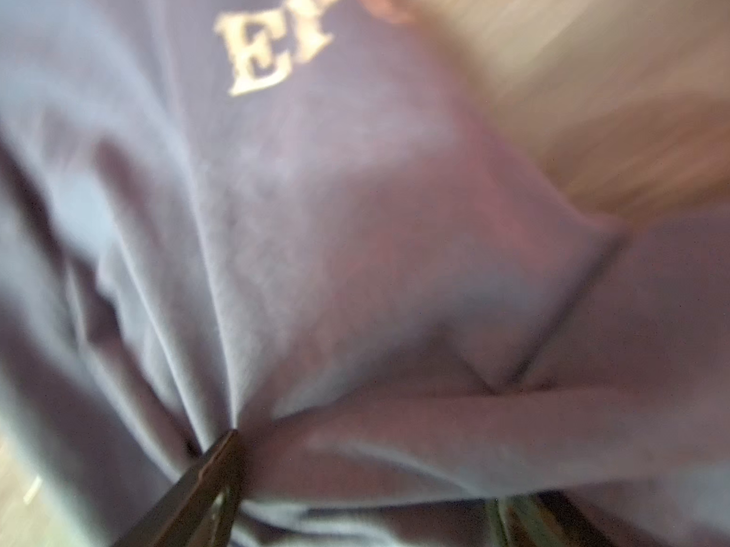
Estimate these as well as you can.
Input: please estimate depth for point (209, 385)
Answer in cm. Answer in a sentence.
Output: Seen from the camera, point (209, 385) lies at a depth of 10.4 centimeters.
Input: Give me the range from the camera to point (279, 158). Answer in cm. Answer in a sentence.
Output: Point (279, 158) lies at roughly 8.7 centimeters from the camera.
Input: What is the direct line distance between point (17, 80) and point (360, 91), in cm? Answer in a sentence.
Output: Between point (17, 80) and point (360, 91), the distance is 12.3 centimeters.
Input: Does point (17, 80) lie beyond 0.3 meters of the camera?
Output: No
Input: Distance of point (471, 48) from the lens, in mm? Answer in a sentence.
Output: Relative to the camera, point (471, 48) sits at a depth of 81 millimeters.
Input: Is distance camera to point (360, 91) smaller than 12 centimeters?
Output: Yes
